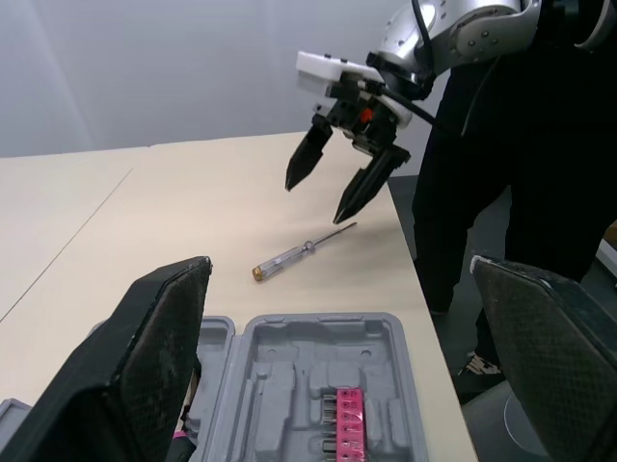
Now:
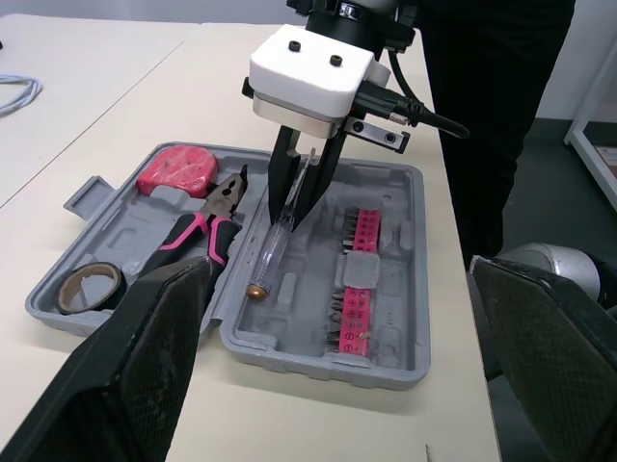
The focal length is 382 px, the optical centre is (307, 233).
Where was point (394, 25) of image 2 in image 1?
moved
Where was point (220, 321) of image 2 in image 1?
out of view
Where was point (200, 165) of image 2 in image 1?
hidden
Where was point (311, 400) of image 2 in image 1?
out of view
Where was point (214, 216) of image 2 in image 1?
hidden
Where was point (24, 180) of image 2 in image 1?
out of view
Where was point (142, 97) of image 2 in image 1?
[84, 248]
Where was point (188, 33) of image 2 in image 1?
[136, 159]
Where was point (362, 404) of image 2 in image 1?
out of view
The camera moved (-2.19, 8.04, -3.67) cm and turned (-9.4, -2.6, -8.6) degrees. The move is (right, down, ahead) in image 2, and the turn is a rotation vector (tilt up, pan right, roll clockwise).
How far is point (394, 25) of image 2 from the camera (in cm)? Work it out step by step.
Match in image 1: it moved, so can't triangulate
Depth by eye ≈ 20.5 cm
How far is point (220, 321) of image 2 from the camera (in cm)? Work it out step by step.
Match in image 1: out of view, so can't triangulate
Depth by eye ≈ 22.5 cm
